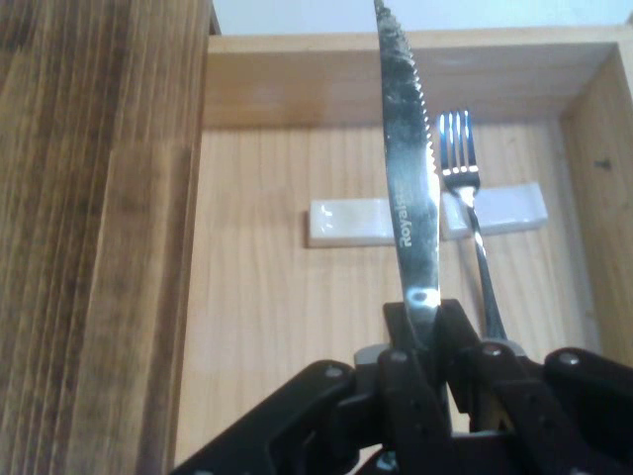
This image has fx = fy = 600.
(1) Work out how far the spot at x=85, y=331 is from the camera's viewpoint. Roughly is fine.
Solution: Looks like 32 centimeters.
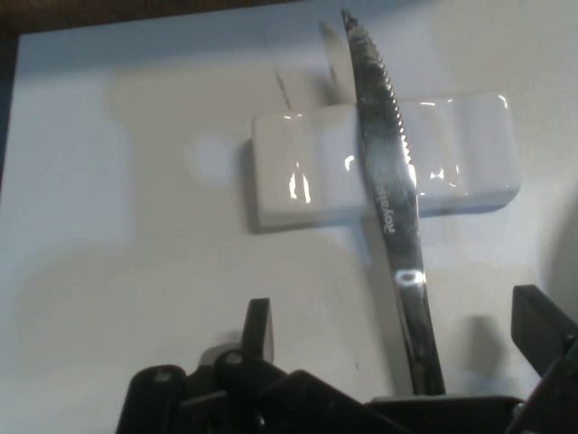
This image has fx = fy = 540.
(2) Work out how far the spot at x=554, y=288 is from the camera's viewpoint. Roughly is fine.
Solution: Looks like 21 centimeters.
